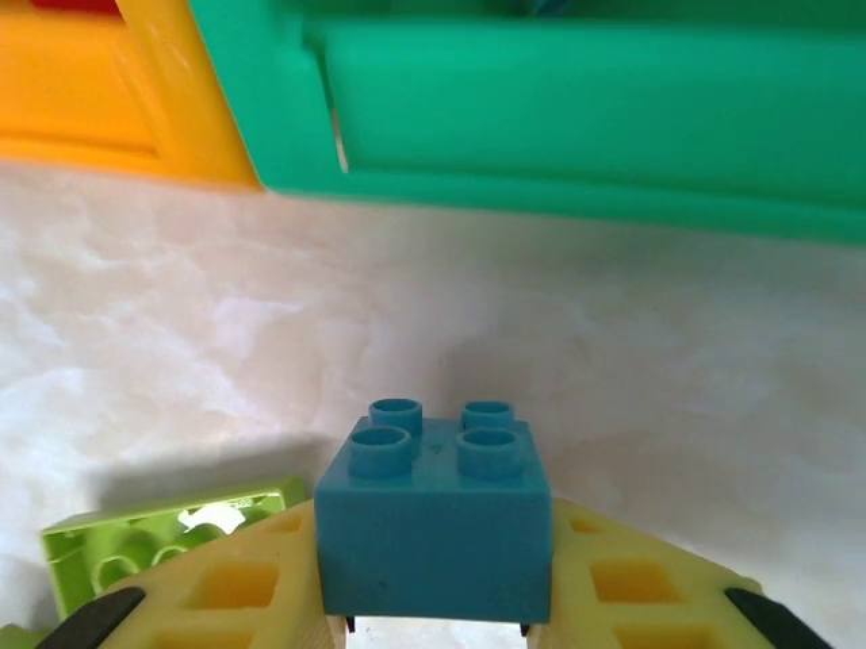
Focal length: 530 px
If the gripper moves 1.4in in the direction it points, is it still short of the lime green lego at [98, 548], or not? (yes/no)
No.
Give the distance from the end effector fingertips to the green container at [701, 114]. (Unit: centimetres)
7.6cm.
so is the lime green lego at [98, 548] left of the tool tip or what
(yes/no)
Yes.
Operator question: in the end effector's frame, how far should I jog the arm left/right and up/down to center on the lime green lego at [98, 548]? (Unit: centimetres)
Left 8.3cm, down 3.2cm.
